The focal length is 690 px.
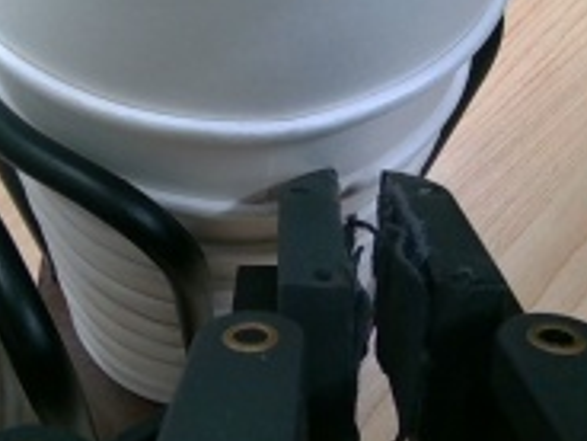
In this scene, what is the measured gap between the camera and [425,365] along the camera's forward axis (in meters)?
0.08

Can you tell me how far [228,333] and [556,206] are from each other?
8.79 inches

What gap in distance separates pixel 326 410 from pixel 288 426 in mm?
20

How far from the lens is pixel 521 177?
272mm

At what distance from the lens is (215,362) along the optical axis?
69 millimetres

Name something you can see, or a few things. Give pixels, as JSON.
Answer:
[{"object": "black cable", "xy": [78, 186]}]

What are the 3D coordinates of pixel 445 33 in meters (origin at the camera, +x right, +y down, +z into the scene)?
(0.018, -0.023, 0.084)

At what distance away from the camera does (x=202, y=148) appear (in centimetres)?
8.4

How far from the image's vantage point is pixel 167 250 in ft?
0.30

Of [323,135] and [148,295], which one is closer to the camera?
[323,135]

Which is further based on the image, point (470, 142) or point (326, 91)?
point (470, 142)

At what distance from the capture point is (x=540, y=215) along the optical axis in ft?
0.87

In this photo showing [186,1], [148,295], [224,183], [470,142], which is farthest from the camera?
[470,142]

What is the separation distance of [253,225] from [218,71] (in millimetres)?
27

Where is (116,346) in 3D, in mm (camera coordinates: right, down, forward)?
(-43, 31, 170)

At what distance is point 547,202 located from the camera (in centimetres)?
26.8

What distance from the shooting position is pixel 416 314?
3.25 inches

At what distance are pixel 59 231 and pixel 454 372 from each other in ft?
0.25
